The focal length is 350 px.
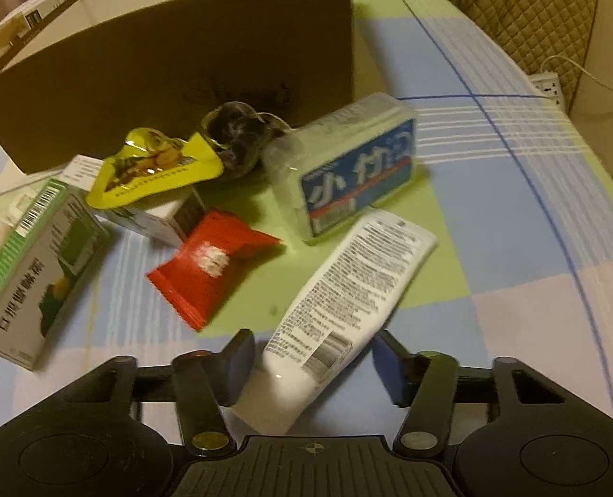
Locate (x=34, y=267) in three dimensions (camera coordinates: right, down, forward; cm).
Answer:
(-16.6, 1.1, 17.0)

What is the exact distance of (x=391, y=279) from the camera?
0.181 metres

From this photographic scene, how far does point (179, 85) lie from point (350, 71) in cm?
12.0

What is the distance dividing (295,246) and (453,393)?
0.476 feet

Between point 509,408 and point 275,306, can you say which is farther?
point 275,306

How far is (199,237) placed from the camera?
18.8cm

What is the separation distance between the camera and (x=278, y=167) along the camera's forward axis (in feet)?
0.553

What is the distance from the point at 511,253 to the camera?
0.612ft

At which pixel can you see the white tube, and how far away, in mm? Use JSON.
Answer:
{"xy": [344, 310], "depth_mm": 172}

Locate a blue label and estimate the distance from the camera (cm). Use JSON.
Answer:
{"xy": [349, 167], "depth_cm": 17.9}

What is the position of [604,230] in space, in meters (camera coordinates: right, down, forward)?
(0.210, -0.013, 0.185)

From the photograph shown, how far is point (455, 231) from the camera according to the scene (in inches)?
7.86

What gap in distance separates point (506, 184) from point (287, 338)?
178 millimetres

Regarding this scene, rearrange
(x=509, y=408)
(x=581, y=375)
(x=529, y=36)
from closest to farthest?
(x=509, y=408)
(x=581, y=375)
(x=529, y=36)

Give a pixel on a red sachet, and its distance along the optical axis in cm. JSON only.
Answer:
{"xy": [213, 264], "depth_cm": 18.2}

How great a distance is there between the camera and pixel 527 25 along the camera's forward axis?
530mm

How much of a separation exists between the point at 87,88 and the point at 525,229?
324 millimetres

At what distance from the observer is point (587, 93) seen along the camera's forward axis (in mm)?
615

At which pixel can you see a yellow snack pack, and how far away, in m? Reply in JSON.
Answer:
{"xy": [158, 167], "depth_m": 0.187}

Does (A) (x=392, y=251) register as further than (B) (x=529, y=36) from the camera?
No

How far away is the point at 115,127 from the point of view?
0.822 feet

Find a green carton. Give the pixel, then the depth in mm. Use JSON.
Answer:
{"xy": [37, 276], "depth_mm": 173}
